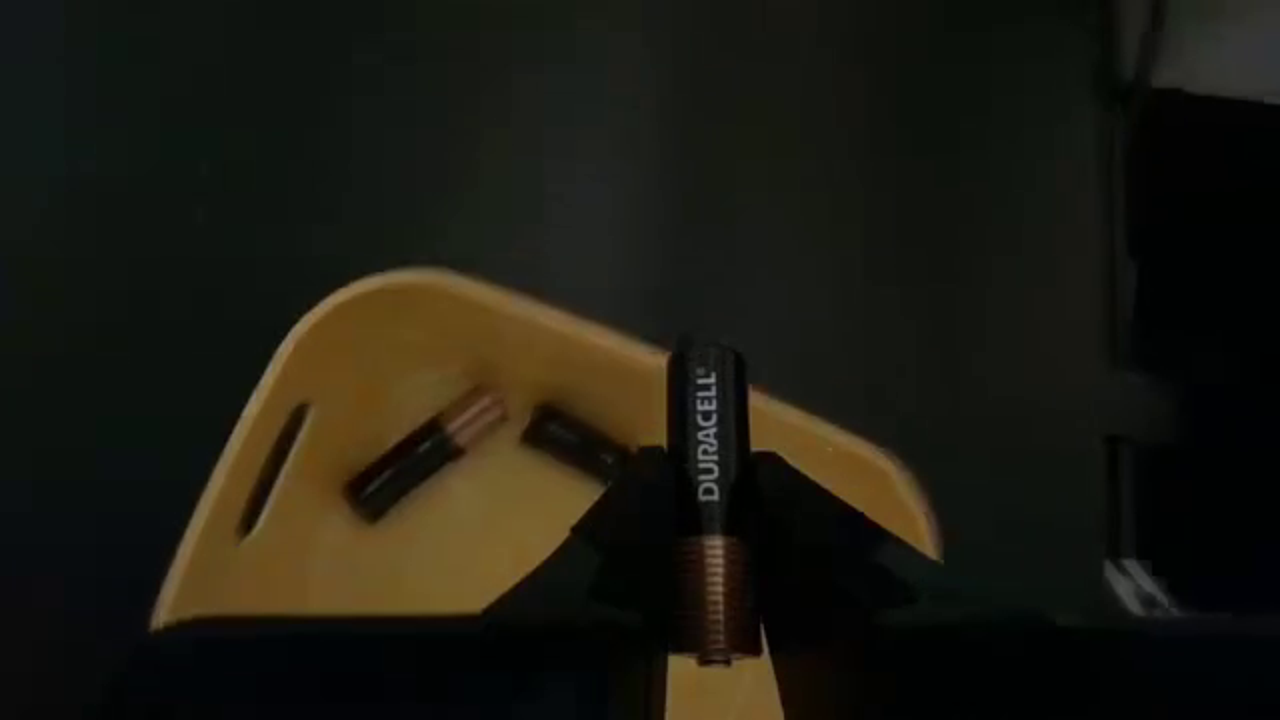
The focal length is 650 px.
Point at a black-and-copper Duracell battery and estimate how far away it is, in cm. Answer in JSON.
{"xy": [709, 427], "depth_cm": 9.5}
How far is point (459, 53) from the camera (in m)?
0.21
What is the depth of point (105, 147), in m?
0.18
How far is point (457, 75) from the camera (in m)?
0.21
